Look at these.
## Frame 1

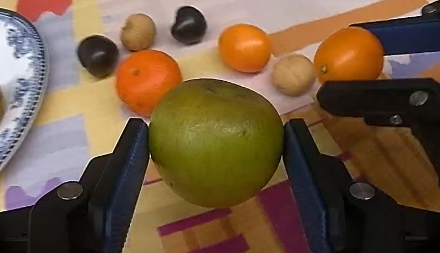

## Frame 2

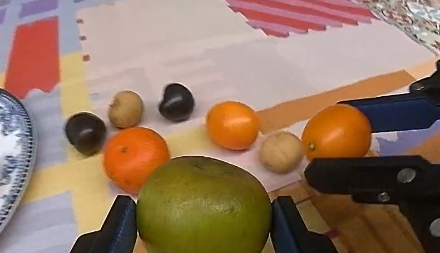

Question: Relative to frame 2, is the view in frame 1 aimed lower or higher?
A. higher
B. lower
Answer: B.

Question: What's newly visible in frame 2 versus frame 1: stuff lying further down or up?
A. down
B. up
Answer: B.

